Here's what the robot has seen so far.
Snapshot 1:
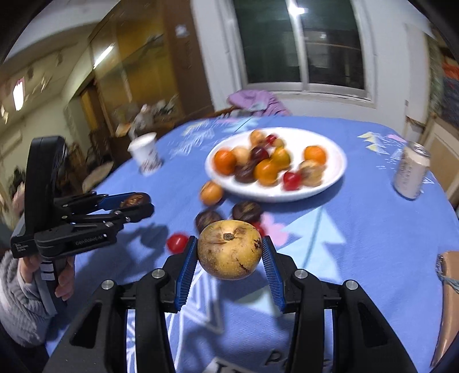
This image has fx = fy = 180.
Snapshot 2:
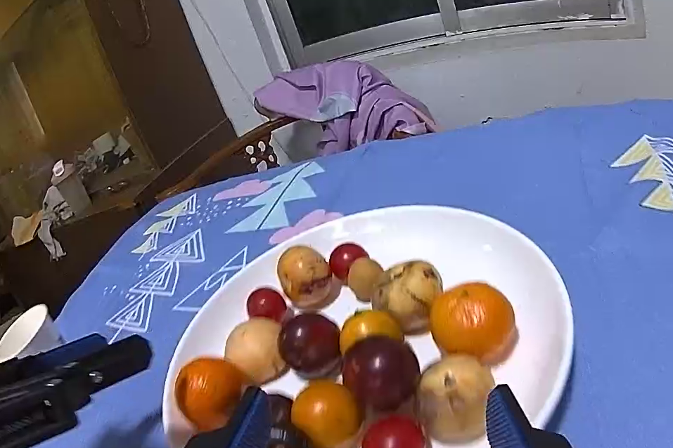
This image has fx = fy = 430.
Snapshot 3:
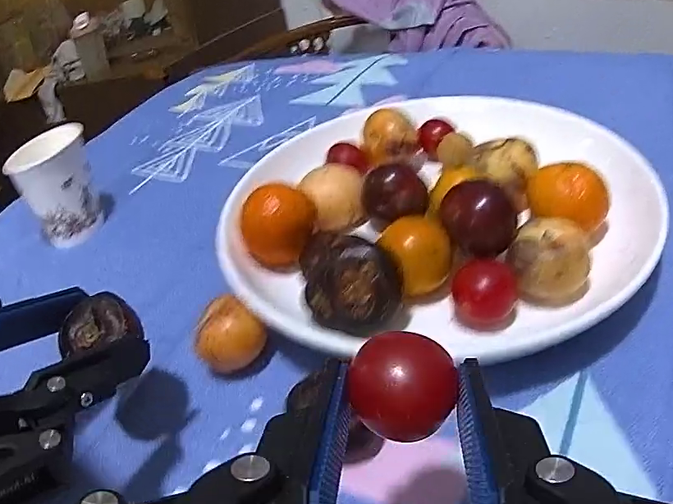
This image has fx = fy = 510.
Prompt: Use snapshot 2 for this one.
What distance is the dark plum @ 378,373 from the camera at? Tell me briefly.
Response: Estimated at 201 millimeters.

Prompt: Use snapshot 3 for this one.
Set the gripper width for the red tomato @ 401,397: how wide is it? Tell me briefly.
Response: 27 millimeters

